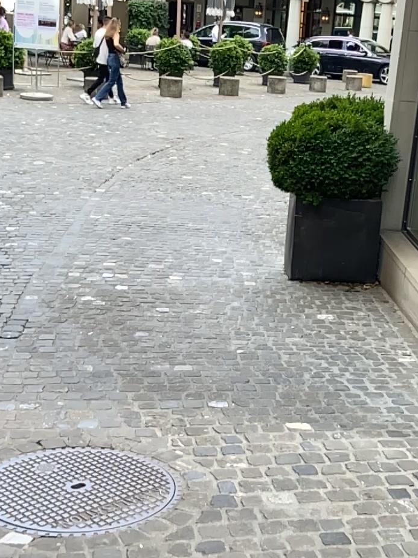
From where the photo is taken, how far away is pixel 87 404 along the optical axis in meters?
4.15

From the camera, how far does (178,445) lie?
3.76m

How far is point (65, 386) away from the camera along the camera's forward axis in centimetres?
435

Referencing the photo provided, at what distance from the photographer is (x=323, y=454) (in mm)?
3679

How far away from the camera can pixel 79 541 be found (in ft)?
9.79
